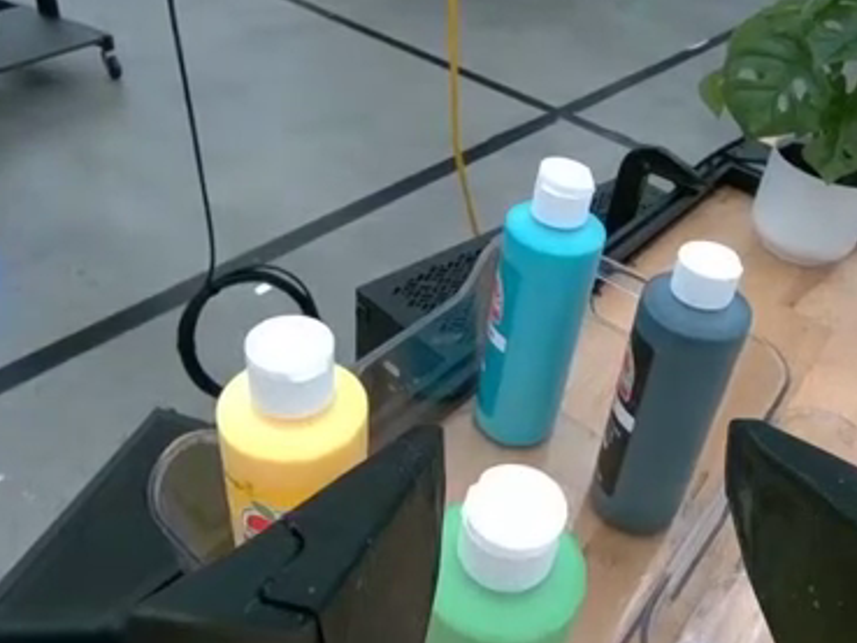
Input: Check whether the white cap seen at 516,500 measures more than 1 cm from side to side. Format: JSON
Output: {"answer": true}
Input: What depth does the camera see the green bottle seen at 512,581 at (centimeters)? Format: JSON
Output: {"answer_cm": 20.1}
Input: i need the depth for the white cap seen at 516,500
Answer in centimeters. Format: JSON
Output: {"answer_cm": 20.0}
